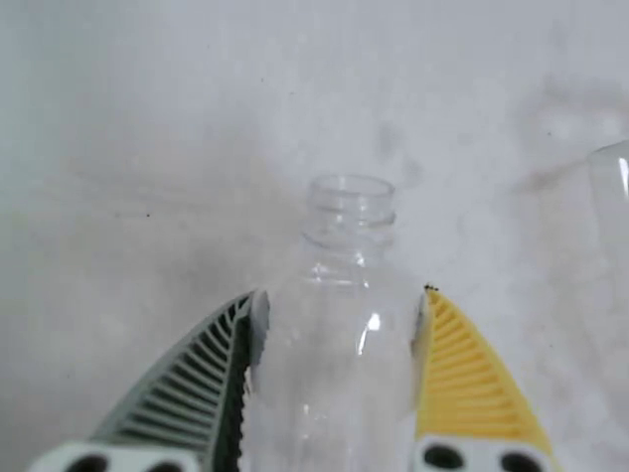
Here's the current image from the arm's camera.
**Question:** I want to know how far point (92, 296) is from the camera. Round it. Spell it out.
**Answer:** seventeen centimetres

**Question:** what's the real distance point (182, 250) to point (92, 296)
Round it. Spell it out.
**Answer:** four centimetres

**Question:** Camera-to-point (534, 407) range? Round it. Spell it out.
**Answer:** sixteen centimetres

